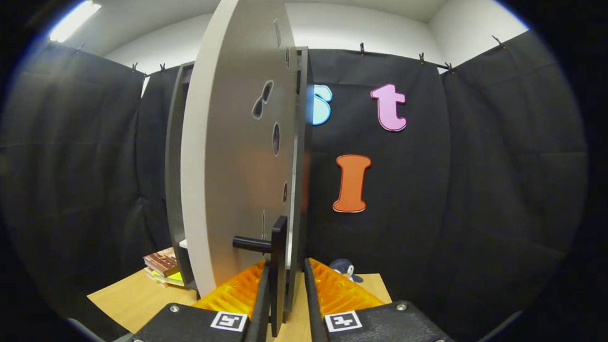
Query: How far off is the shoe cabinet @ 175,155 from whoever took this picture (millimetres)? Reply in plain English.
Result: The distance between the lens and the shoe cabinet @ 175,155 is 482 millimetres.
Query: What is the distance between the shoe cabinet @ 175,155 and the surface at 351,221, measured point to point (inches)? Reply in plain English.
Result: The distance of the shoe cabinet @ 175,155 from the surface at 351,221 is about 28.0 inches.
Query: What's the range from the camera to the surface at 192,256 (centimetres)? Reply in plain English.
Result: The estimated depth of the surface at 192,256 from the camera is 9.3 centimetres.
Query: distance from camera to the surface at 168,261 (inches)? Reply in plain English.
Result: Relative to the camera, the surface at 168,261 sits at a depth of 24.4 inches.
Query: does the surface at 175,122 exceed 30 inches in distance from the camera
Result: no
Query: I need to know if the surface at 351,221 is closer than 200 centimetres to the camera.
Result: yes
